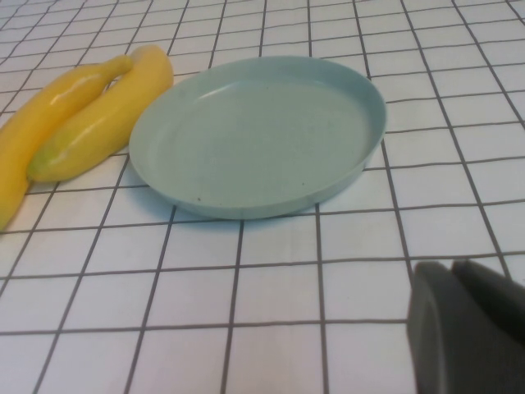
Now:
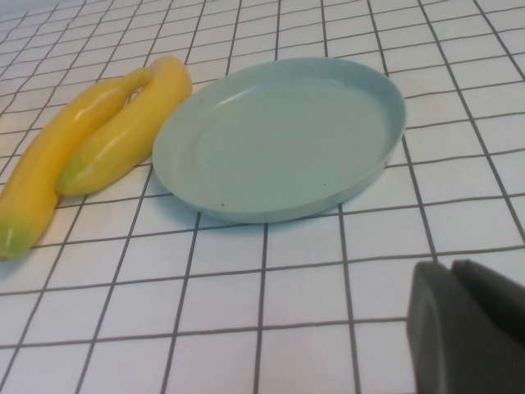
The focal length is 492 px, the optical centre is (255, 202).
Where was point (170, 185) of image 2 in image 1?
[146, 176]
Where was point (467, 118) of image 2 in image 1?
[445, 126]
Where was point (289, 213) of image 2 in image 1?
[266, 210]
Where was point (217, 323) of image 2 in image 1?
[188, 319]
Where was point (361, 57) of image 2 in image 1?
[345, 60]
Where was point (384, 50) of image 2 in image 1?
[367, 54]
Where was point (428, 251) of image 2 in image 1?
[402, 255]
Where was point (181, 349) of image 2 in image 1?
[149, 343]
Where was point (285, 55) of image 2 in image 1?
[270, 52]
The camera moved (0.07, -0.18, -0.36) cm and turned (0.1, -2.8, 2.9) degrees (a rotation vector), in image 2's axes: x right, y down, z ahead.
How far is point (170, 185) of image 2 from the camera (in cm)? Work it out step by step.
Same point in image 1: (146, 176)
Lens distortion: small
With the camera's turn undone = (146, 176) rotated by (-0.1, 2.8, -2.9) degrees = (170, 182)
Parallax in y = 182 - 185 = -3 px, too small to triangulate
Depth ≈ 35.1 cm
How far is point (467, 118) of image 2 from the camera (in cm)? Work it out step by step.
Same point in image 1: (445, 126)
Lens distortion: small
With the camera's turn undone = (445, 126) rotated by (-0.1, 2.8, -2.9) degrees = (469, 115)
Parallax in y = 115 - 118 = -3 px, too small to triangulate
Depth ≈ 35.9 cm
